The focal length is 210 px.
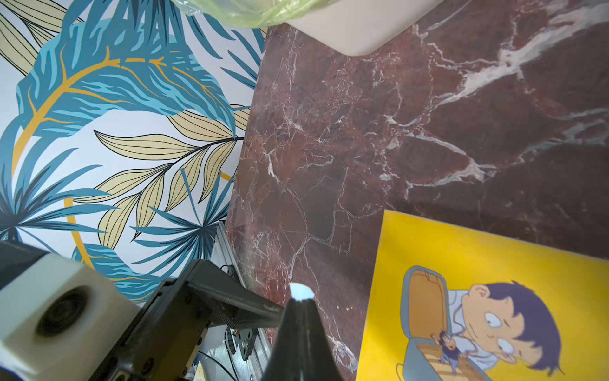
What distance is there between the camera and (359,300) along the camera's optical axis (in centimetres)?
22.7

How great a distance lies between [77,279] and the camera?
0.093 meters

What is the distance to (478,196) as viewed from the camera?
15.4 cm

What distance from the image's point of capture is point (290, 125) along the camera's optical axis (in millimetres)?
401

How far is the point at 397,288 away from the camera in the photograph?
180 millimetres

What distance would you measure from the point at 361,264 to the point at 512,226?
0.129 m

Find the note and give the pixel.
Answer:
(300, 292)

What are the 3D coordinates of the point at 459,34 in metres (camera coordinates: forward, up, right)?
(0.177, 0.118, 0.133)

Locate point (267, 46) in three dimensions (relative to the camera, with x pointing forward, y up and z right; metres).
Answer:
(0.557, 0.341, -0.081)

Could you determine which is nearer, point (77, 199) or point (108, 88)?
point (108, 88)

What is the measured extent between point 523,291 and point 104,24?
2.479 ft

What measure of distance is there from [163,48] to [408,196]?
63.7 centimetres

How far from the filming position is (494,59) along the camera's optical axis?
0.156 meters

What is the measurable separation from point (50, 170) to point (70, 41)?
27.1 cm

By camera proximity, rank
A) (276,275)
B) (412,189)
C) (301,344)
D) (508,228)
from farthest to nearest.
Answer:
(276,275) > (412,189) > (508,228) > (301,344)

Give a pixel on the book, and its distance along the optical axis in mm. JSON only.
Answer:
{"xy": [494, 251], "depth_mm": 130}

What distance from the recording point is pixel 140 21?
0.492 metres

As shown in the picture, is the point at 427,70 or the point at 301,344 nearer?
the point at 301,344

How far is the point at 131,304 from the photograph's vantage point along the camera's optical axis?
14.3 cm
